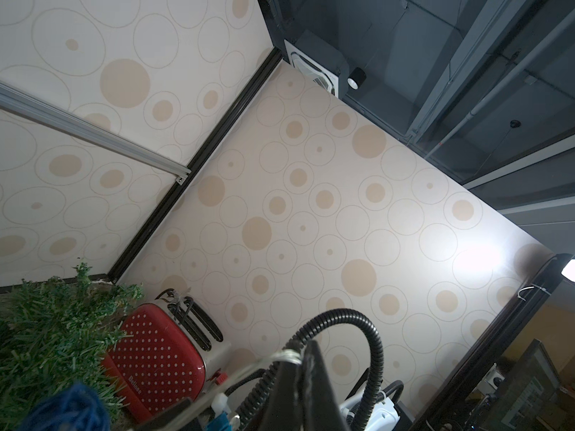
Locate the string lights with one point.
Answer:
(286, 356)

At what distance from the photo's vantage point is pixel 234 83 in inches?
31.67

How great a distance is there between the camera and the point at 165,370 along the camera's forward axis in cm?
55.5

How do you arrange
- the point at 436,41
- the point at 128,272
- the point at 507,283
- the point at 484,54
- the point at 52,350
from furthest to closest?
the point at 436,41 → the point at 484,54 → the point at 128,272 → the point at 507,283 → the point at 52,350

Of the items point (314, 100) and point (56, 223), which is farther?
point (314, 100)

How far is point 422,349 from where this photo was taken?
66.6cm

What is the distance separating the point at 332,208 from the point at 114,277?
802mm

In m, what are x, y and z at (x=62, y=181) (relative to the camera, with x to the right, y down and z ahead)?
(-0.526, -0.076, 0.596)

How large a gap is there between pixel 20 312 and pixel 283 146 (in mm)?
692

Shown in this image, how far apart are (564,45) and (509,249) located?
2.444m

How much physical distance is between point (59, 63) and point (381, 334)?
93.5cm

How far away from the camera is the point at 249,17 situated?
695mm

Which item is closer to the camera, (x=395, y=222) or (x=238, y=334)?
(x=395, y=222)

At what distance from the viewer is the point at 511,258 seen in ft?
2.077

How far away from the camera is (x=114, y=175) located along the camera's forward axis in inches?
27.04

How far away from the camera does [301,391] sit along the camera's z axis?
2.85 inches

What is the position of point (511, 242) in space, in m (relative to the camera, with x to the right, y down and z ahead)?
(0.626, 0.071, 0.636)

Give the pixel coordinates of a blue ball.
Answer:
(71, 411)

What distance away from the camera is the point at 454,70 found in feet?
7.211
